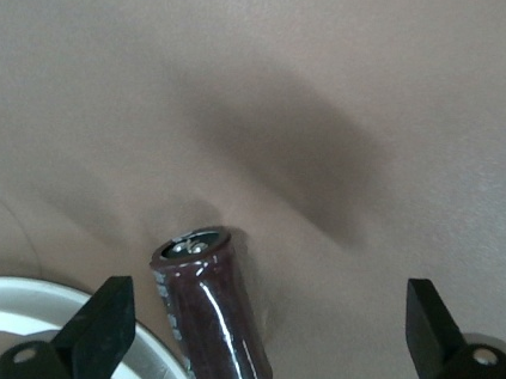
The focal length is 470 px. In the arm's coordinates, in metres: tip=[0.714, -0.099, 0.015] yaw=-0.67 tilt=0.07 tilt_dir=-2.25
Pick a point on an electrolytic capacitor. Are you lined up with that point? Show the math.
Electrolytic capacitor: at (201, 287)
Spot straight below the gripper: (273, 276)
Gap right in the picture ≈ -0.023 m
Gap up in the picture ≈ 0.008 m (as if seen from straight overhead; perspective puts the point's pixel below the landing spot)
Picture right, in the arm's axes = (cos(yaw), sin(yaw)) = (cos(-0.67), sin(-0.67)) = (0.784, -0.621)
Picture up, in the arm's axes = (-sin(yaw), cos(yaw)) = (0.621, 0.784)
Move = gap right * picture right + gap up * picture up = -0.023 * (0.784, -0.621) + 0.008 * (0.621, 0.784) = (-0.013, 0.021) m
New position = tip + move = (0.714, -0.099) + (-0.013, 0.021) = (0.701, -0.078) m
Length of the move = sqrt((-0.013)^2 + 0.021^2) = 0.025 m
Lined up (within 0.02 m)? 0.025 >= 0.02, so no
